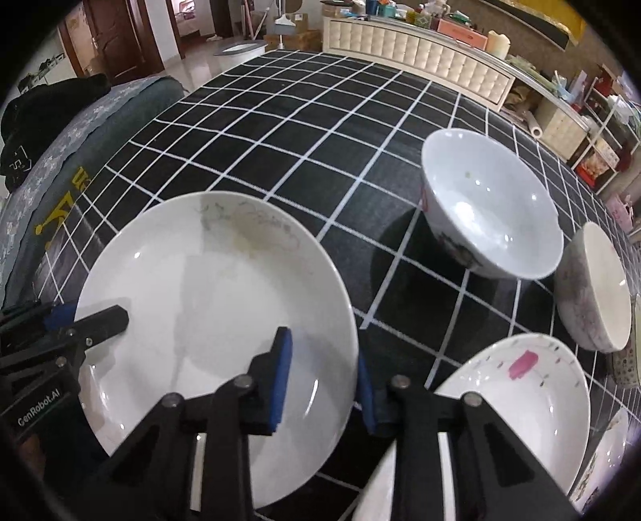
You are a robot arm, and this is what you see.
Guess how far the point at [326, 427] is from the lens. Approx. 81 mm
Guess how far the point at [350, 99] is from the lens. Approx. 224 mm
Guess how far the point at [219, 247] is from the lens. Approx. 127 mm
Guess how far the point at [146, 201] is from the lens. Approx. 166 mm
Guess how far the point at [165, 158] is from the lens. Approx. 187 mm
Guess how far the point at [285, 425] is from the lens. Approx. 90 mm
